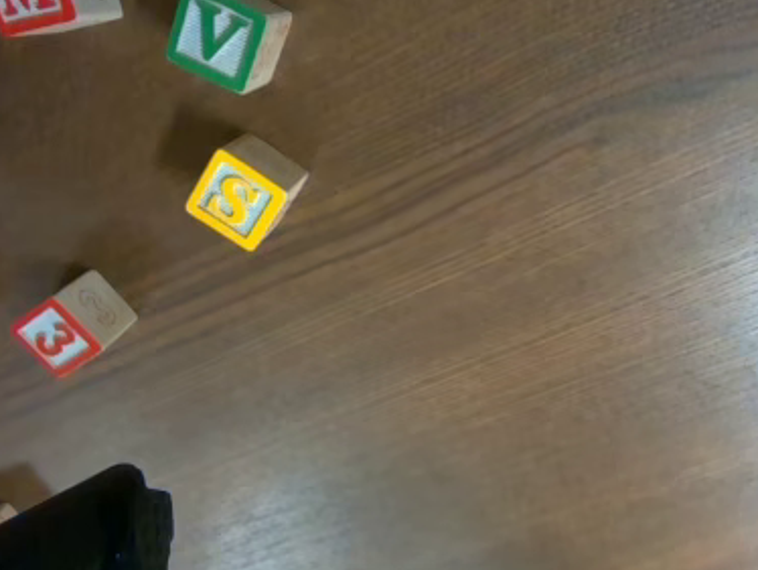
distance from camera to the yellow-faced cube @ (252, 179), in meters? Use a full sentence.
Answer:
From the lens, the yellow-faced cube @ (252, 179) is about 0.247 m away.
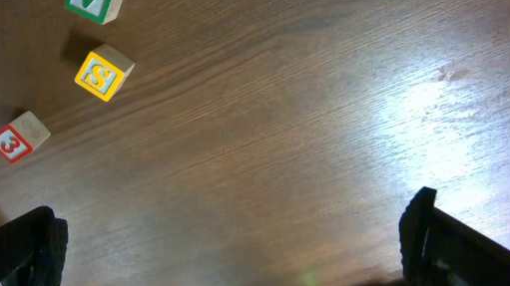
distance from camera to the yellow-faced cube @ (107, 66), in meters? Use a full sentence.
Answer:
From the lens, the yellow-faced cube @ (107, 66) is about 0.248 m away.
